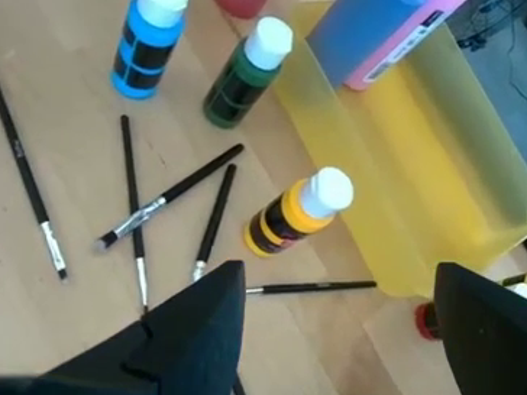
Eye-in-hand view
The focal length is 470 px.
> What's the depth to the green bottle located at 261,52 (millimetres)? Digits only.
302
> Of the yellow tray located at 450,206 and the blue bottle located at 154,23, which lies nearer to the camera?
blue bottle
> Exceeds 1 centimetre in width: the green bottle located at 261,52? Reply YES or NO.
YES
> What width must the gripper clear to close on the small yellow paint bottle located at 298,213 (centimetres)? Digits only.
3.1
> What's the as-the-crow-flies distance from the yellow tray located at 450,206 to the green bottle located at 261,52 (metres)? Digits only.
0.267
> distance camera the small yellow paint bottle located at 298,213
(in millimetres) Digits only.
291
